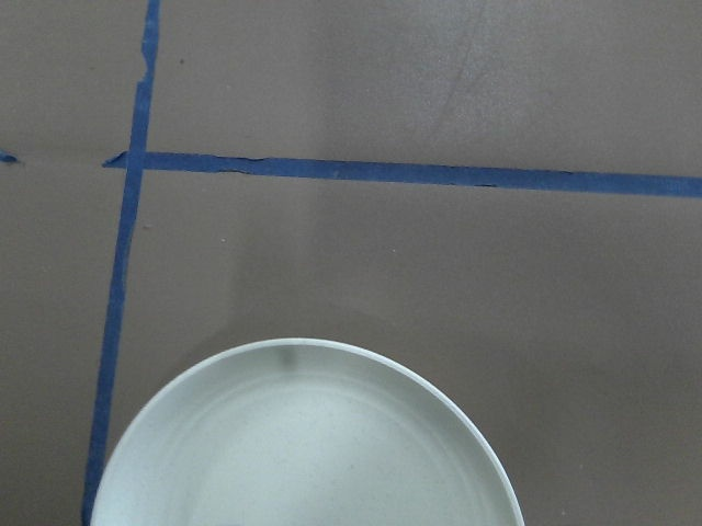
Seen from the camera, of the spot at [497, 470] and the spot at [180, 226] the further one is the spot at [180, 226].
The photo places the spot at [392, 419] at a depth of 24.8 centimeters.
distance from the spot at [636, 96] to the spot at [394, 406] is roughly 19.4 centimeters
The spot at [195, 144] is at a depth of 27.8 centimeters.
